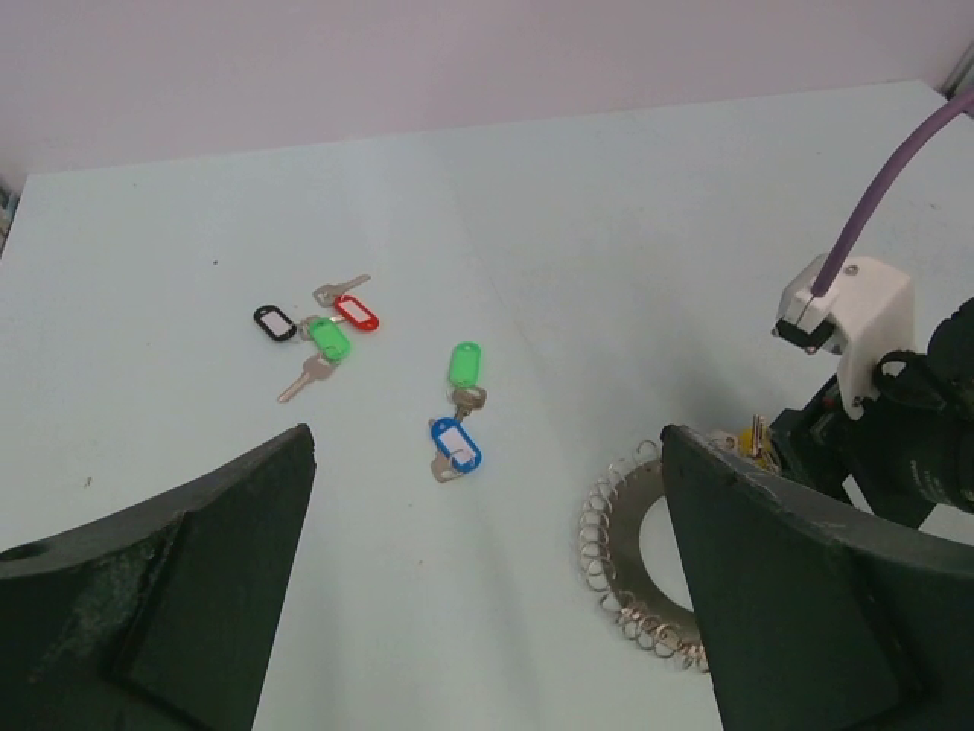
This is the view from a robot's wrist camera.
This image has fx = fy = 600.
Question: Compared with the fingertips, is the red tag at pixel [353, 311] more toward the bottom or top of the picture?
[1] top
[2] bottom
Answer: [1] top

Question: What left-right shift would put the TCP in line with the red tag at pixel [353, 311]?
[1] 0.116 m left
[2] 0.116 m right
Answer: [1] 0.116 m left

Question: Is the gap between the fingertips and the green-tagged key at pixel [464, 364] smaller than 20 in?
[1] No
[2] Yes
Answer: [2] Yes

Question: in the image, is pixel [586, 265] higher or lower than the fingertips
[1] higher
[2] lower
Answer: [1] higher

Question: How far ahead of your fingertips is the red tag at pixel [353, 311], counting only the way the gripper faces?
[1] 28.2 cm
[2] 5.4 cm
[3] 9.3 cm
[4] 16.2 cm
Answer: [1] 28.2 cm

